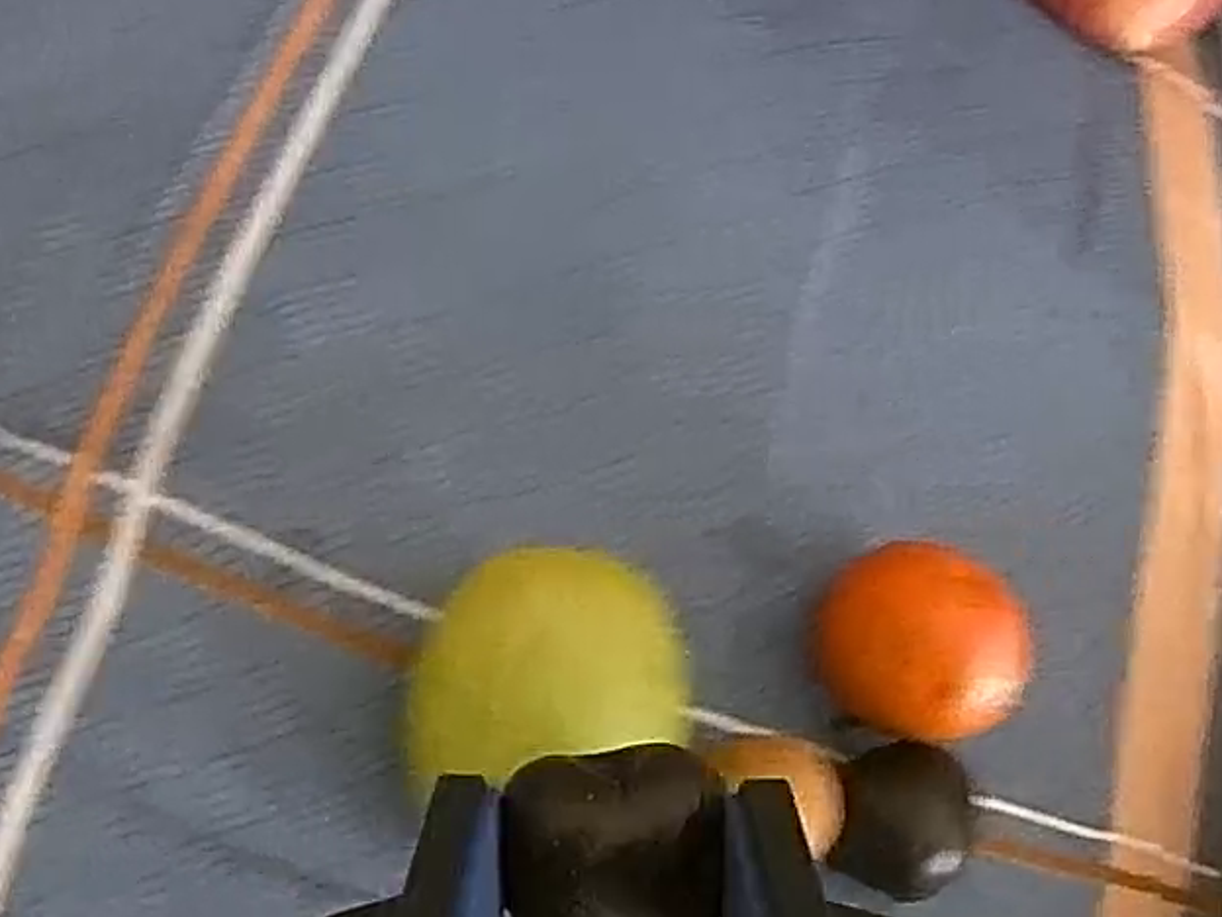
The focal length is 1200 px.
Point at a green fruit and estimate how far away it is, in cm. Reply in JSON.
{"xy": [549, 657], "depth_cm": 16.0}
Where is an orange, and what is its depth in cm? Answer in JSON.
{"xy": [919, 631], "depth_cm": 19.0}
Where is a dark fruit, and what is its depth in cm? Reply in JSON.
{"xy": [907, 833], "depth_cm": 18.5}
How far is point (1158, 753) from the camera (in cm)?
23.0
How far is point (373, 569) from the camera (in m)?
0.188
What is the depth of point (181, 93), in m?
0.203
